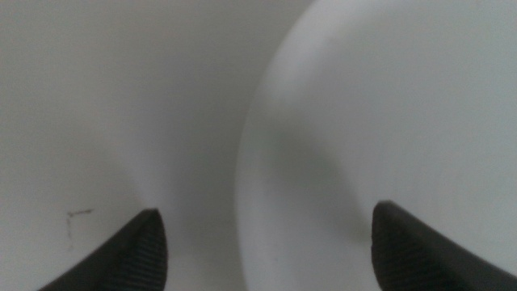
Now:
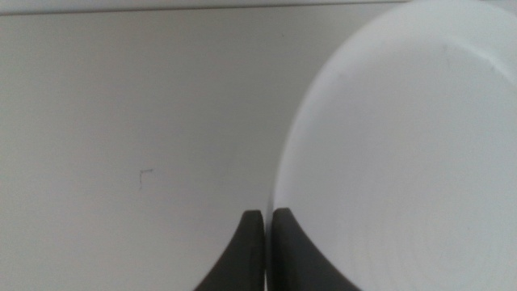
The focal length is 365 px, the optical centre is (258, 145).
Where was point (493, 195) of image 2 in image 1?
out of view
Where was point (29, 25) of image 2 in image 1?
out of view
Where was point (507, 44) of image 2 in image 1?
out of view
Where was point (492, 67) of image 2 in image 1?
out of view
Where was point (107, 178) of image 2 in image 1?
[25, 200]
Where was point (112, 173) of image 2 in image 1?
[35, 191]
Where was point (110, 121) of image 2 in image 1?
[28, 92]
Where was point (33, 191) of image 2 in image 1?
out of view
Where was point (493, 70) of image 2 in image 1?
out of view
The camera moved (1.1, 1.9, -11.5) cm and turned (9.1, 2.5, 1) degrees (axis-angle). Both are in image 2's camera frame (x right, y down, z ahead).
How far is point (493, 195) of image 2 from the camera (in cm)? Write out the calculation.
In image 1: out of view, so can't triangulate
Depth ≈ 15.4 cm
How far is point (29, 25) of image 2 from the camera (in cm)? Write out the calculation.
In image 1: out of view, so can't triangulate
Depth ≈ 24.8 cm
